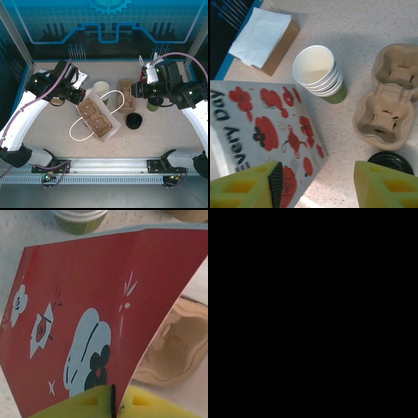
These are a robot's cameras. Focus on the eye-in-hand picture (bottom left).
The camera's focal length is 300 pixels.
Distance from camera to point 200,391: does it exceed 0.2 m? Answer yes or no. yes
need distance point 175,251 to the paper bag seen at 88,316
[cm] 4.9 cm
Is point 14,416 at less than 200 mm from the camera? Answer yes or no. no
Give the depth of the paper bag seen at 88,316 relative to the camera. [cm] 11.8 cm
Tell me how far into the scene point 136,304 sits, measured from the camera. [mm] 90 mm
